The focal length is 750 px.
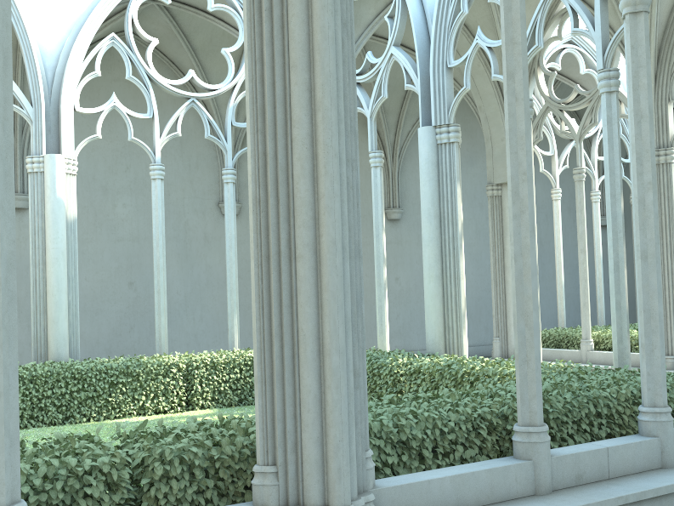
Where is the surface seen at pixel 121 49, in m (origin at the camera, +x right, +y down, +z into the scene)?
(-3.52, -3.33, 12.44)

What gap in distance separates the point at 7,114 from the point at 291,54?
59.3 inches

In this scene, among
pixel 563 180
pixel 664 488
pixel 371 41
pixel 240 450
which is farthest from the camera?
pixel 563 180

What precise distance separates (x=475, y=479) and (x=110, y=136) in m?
13.6

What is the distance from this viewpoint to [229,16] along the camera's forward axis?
568 inches

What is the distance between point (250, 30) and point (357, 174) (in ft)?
3.34

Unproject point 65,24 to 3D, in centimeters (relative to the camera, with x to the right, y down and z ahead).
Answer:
(-450, -378, 1257)

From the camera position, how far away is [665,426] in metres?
5.61

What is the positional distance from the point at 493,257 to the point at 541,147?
8.02m

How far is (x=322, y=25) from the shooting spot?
4136mm

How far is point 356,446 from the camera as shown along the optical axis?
426 cm

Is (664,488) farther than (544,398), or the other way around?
(544,398)

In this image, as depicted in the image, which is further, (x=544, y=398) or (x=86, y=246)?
(x=86, y=246)

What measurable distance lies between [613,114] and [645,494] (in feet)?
14.7

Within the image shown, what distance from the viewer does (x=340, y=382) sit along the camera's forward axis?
402cm

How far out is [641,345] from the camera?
5.73 m

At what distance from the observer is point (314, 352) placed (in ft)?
13.3

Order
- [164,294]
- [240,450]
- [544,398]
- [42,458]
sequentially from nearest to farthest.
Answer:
[42,458], [240,450], [544,398], [164,294]

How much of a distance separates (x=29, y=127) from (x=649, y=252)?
1319 centimetres

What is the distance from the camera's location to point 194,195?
1725cm

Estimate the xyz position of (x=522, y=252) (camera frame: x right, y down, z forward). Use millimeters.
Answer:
(1253, -5, 5106)

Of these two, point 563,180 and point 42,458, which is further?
point 563,180

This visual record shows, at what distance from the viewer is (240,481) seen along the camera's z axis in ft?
14.3
